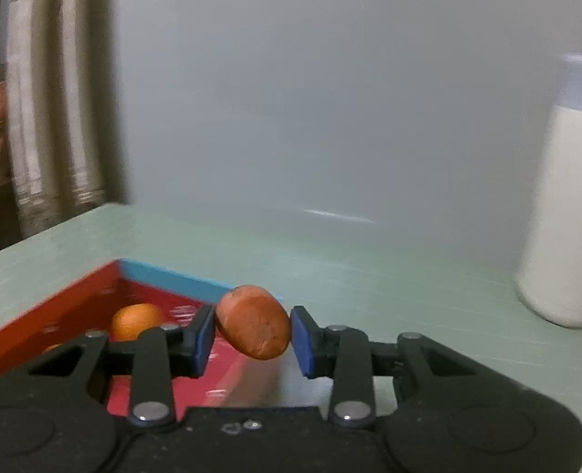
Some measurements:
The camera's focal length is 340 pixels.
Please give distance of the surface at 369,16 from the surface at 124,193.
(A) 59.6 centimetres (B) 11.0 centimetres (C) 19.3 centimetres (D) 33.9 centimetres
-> A
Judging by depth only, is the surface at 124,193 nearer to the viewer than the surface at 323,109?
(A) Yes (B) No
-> B
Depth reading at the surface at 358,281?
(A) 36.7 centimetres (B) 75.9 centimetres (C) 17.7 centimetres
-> A
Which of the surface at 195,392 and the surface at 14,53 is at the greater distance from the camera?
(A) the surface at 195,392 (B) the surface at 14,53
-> B
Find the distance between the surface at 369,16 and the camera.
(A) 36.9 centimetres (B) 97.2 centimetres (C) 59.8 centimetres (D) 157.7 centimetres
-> A
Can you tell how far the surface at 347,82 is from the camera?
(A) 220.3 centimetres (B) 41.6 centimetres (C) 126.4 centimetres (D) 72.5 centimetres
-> B
